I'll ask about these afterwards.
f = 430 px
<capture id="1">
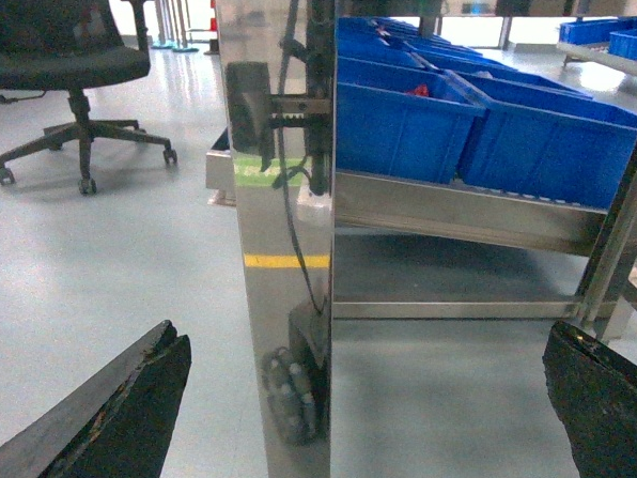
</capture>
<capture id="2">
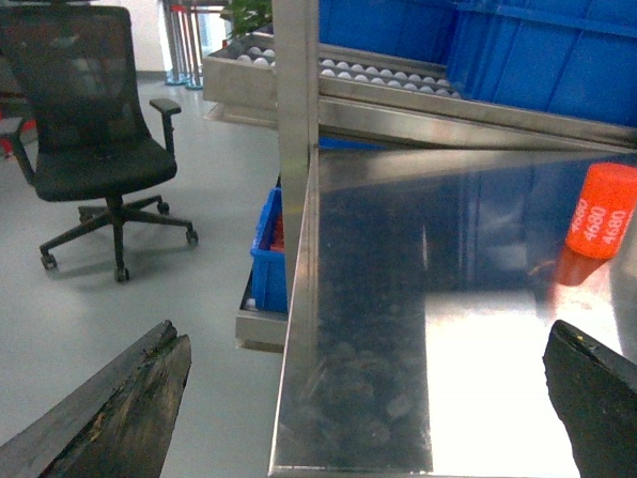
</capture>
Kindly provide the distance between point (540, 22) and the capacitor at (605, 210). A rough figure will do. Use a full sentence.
Measured point to point, point (540, 22) and the capacitor at (605, 210) are 46 cm apart.
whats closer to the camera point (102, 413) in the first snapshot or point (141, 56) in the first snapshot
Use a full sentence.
Comparing point (102, 413) in the first snapshot and point (141, 56) in the first snapshot, the smaller distance from the camera belongs to point (102, 413) in the first snapshot.
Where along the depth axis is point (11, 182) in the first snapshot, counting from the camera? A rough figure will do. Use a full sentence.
The photo places point (11, 182) in the first snapshot at a depth of 159 cm.
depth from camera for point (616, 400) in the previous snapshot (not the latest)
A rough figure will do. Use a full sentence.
The depth of point (616, 400) in the previous snapshot (not the latest) is 8 cm.
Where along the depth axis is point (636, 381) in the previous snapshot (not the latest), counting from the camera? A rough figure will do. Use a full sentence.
From the look of it, point (636, 381) in the previous snapshot (not the latest) is 8 cm from the camera.
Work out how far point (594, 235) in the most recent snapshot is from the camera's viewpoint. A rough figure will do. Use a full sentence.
Measured from the camera, point (594, 235) in the most recent snapshot is 41 cm away.
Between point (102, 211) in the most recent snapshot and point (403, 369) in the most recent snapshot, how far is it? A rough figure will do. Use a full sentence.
Point (102, 211) in the most recent snapshot lies at a distance from point (403, 369) in the most recent snapshot of about 210 cm.
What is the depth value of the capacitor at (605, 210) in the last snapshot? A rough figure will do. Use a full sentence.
Seen from the camera, the capacitor at (605, 210) in the last snapshot lies at a depth of 40 cm.
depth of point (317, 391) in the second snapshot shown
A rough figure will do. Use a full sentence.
The distance between the lens and point (317, 391) in the second snapshot shown is 28 cm.
